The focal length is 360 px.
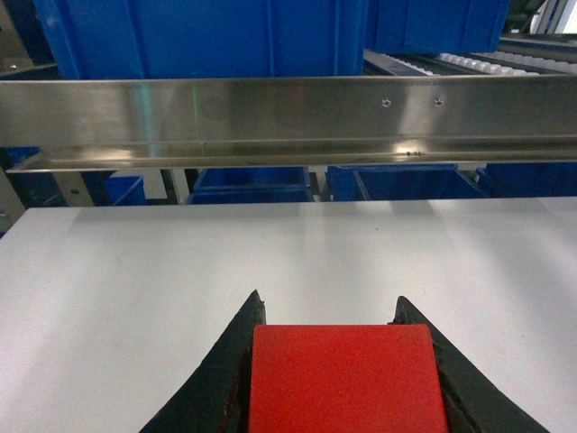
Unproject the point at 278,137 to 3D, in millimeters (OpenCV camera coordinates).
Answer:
(-20, -97, 404)

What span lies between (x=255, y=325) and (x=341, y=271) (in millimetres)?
340

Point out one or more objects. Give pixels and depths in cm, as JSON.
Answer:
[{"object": "white tabletop", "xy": [135, 271], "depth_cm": 41.6}, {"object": "red magnetic block", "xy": [348, 380], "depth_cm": 6.4}]

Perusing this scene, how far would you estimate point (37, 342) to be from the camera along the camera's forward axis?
0.347 metres

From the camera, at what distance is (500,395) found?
0.066 meters

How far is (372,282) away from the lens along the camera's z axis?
0.399 metres

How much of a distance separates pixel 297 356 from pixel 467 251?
42.5 centimetres

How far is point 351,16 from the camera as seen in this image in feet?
1.135

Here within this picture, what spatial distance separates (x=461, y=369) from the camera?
0.227 feet

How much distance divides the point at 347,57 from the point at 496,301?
0.983 ft

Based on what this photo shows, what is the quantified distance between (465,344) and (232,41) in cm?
37.3

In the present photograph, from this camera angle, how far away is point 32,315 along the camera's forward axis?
371 millimetres

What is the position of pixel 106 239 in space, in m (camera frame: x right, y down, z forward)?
(-0.242, 0.019, 0.460)

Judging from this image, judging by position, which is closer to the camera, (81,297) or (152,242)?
(81,297)

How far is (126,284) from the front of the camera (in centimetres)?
40.1

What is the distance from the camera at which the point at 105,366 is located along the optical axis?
32.7 cm

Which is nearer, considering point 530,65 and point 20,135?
point 20,135

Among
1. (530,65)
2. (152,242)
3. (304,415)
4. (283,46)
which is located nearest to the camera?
(304,415)
